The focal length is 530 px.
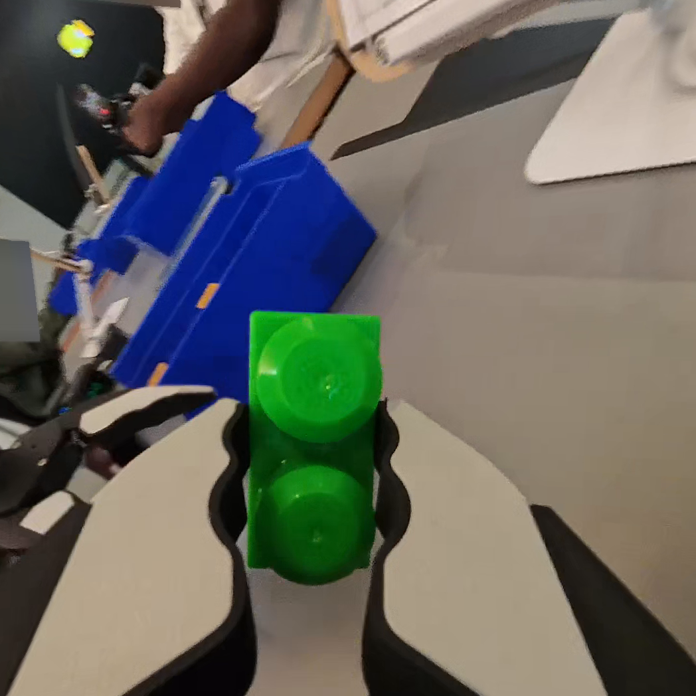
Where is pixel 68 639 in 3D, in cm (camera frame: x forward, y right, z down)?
(6.1, -3.6, 3.8)

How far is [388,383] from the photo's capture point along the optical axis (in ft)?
1.268

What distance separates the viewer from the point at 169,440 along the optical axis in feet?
0.346

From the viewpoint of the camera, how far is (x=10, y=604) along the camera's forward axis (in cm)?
6.6

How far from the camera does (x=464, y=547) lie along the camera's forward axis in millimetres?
81

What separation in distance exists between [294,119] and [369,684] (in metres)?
0.922

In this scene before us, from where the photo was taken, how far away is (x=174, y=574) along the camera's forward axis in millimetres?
72

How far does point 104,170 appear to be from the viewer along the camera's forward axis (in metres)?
3.848

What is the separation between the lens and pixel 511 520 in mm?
88

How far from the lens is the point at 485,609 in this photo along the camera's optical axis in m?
0.070

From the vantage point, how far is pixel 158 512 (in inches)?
3.34

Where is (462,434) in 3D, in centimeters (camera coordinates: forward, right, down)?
(30.5, 6.5, 5.2)

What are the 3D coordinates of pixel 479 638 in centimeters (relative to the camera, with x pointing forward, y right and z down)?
(6.5, 1.7, 3.8)
